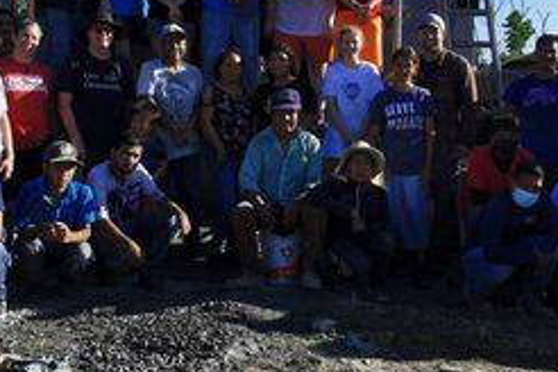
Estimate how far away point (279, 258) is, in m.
6.26
